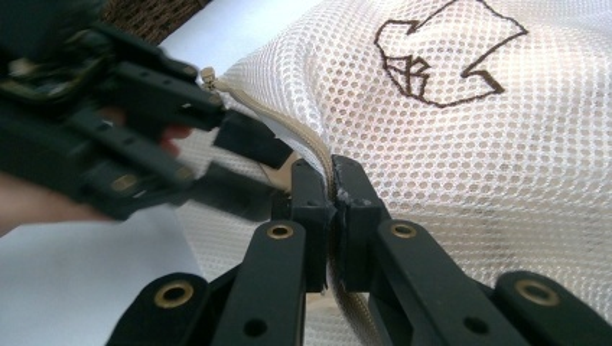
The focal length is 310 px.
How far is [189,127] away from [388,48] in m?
0.12

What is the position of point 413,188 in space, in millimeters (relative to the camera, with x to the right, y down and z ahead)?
(47, 6, 134)

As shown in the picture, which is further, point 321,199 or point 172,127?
point 172,127

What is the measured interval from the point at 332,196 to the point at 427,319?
0.169 feet

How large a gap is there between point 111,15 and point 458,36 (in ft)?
1.00

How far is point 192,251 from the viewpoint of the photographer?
0.20 meters

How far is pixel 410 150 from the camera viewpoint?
14.8 centimetres

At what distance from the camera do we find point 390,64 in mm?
172

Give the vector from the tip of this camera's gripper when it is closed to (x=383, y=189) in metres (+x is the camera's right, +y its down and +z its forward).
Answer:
(0.026, -0.001, 0.028)

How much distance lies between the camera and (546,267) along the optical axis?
0.440 ft

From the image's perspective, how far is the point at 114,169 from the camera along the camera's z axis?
0.11 meters

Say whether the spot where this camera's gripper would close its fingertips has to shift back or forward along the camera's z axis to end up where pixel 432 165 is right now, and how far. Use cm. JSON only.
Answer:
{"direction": "forward", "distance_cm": 2.4}

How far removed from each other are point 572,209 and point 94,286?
0.888ft

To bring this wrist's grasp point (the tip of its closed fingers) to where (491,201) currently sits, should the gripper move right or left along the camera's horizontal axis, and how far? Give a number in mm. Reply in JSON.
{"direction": "right", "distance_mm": 65}

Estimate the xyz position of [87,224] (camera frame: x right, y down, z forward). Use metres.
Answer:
(-0.169, 0.039, 0.241)

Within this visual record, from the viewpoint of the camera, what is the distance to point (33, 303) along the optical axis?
218 millimetres

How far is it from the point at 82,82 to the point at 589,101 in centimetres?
19.9

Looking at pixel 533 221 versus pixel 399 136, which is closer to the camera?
pixel 533 221

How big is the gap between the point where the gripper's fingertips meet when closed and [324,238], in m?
0.03

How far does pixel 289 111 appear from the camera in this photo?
0.13 meters

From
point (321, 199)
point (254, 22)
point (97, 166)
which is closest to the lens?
point (321, 199)

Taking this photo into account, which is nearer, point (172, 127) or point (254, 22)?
point (172, 127)

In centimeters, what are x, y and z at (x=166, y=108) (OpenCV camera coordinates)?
(-6.7, -3.1, 15.1)

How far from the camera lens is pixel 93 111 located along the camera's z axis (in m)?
0.12

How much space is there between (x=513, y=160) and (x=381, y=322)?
92 millimetres

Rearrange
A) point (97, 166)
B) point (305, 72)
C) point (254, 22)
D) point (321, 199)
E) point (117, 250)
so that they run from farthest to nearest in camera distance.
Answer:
1. point (254, 22)
2. point (117, 250)
3. point (305, 72)
4. point (97, 166)
5. point (321, 199)

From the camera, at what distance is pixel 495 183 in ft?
0.40
